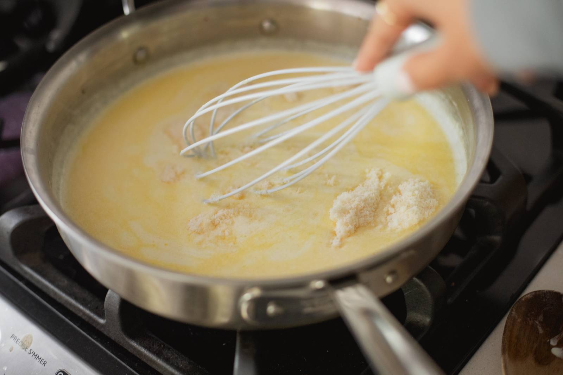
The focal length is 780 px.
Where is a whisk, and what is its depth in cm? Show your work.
Pixel: (316, 78)
Opposite edges: (181, 153), (380, 92)
Apparent span = √((380 - 181)² + (153 - 92)²) = 208 px
Actual span ≈ 13.0 cm
Depth = focal length · actual span / apparent span = 780 · 13.0 / 208 = 48.8 cm
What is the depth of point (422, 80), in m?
0.37
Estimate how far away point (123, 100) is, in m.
0.64
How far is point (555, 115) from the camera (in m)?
0.57
